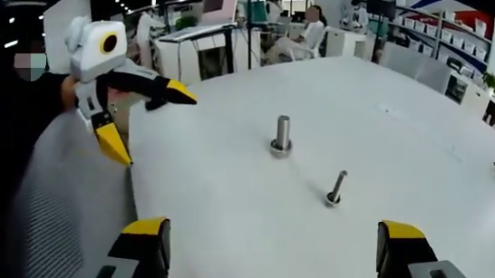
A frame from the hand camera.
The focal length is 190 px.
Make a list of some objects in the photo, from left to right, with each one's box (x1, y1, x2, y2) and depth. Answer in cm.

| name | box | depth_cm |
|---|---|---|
| white desk | [154, 28, 260, 85] | 186.0 |
| silver metal bolt | [270, 115, 292, 158] | 29.8 |
| silver metal bolt | [325, 170, 347, 207] | 22.4 |

